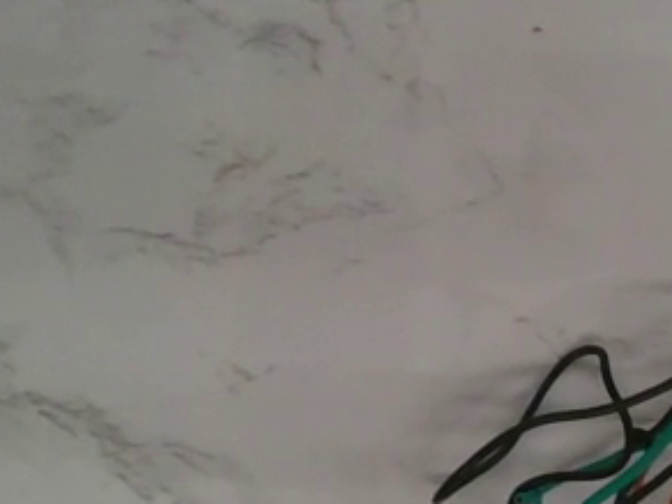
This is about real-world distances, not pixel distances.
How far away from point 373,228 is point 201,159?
56 mm

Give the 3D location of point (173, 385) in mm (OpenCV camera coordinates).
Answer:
(-46, 39, 270)

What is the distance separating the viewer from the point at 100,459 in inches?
10.59

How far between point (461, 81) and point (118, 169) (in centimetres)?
10.6

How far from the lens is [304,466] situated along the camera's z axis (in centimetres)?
26.2

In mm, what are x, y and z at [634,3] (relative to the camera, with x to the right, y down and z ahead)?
(93, -78, 275)

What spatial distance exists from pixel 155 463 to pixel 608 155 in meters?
0.163

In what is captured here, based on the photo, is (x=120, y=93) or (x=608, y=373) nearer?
(x=608, y=373)

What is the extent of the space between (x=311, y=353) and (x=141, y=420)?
5.3cm

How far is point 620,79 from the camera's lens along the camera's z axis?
0.272 metres

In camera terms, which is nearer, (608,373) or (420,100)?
(608,373)

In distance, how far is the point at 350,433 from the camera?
0.861 feet

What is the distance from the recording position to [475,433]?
25.8 cm

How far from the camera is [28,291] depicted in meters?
0.280

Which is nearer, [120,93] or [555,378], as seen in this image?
[555,378]

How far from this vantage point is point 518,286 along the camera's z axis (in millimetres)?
264

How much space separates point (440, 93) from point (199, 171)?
0.076 m

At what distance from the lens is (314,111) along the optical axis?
0.280 metres

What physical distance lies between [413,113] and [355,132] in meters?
0.018

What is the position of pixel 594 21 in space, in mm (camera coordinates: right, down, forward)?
(81, -72, 275)

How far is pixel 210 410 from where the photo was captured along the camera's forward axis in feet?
0.879
